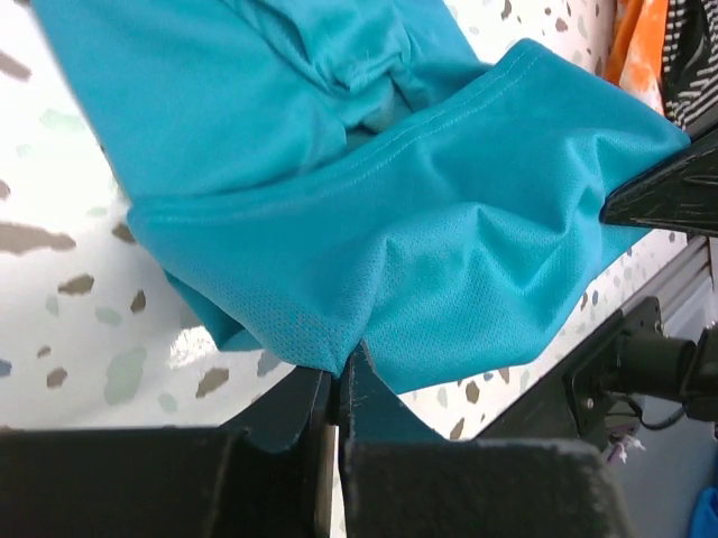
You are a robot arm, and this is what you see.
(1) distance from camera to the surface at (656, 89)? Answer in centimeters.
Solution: about 41.1 cm
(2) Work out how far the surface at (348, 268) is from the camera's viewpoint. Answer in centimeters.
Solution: about 14.8 cm
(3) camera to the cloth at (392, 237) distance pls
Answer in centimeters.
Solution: about 15.3 cm
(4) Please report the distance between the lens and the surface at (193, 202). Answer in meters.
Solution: about 0.197 m
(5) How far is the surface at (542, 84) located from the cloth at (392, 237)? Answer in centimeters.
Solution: about 14.2 cm
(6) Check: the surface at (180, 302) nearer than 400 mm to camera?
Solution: yes
